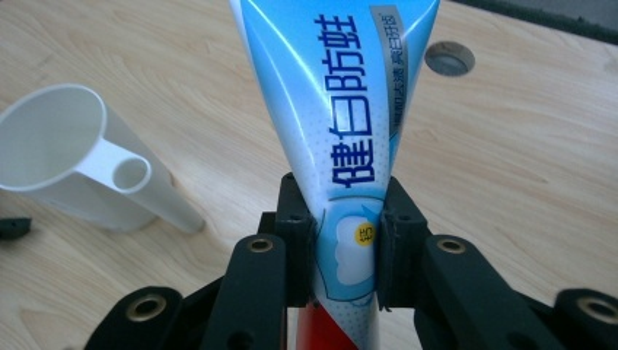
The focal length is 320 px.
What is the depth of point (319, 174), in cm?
7.9
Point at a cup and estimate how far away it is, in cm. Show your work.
Position in the image: (66, 156)
Edge pixels: (84, 219), (121, 120)
Span in pixels = sqrt((121 - 84)^2 + (219 - 120)^2) = 106 px
Actual span: about 7.4 cm
Distance = focal length * actual span / span in pixels = 320 * 7.4 / 106 = 22.3 cm
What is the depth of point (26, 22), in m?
0.391
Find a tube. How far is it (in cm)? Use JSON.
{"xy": [343, 124], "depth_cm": 7.8}
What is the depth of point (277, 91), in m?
0.078
